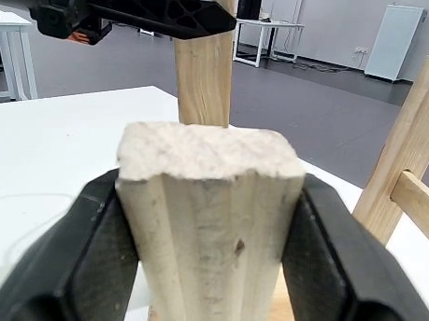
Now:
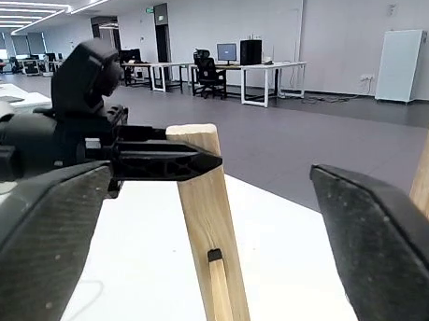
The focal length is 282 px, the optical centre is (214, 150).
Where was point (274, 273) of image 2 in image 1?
hidden
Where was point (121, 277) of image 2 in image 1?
hidden
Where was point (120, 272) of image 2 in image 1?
hidden
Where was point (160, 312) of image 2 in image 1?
hidden
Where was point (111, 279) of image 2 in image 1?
hidden
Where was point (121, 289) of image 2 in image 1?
hidden
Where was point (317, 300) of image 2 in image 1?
hidden
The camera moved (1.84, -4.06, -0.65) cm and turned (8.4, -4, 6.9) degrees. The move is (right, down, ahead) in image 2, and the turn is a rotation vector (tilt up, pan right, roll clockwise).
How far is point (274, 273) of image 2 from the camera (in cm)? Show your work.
Match in image 1: hidden, so can't triangulate
Depth by eye: about 38.3 cm
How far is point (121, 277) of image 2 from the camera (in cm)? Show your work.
Match in image 1: hidden, so can't triangulate
Depth by eye: about 38.2 cm
